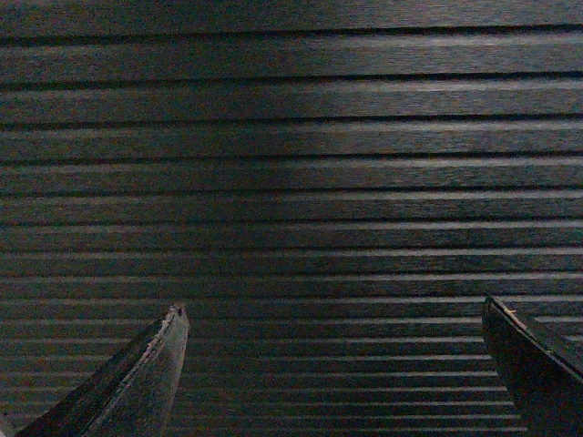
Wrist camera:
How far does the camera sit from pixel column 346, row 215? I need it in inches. 10.1 inches
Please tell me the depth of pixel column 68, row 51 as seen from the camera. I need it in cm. 20.9 centimeters
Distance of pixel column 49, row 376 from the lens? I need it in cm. 34.4 centimeters
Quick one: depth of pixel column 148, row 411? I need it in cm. 7.9 centimeters
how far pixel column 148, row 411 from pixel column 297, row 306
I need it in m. 0.224 meters
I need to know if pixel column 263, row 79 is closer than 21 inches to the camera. Yes
